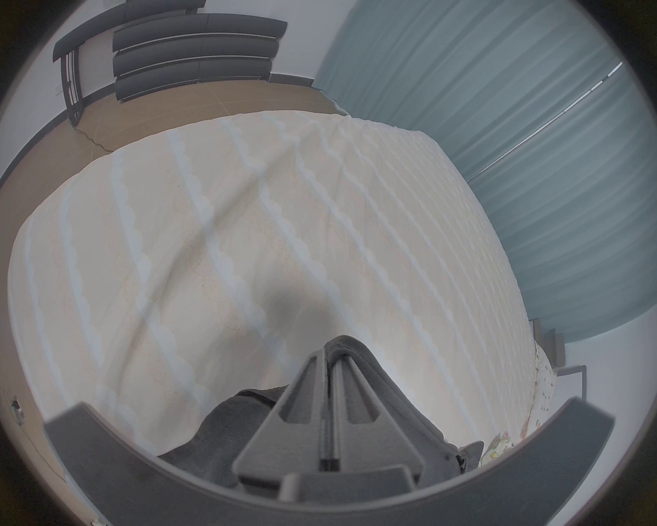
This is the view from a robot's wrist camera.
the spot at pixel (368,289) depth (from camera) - 8.1 in
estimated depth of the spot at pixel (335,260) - 7.9 in
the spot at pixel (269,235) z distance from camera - 6.9 in
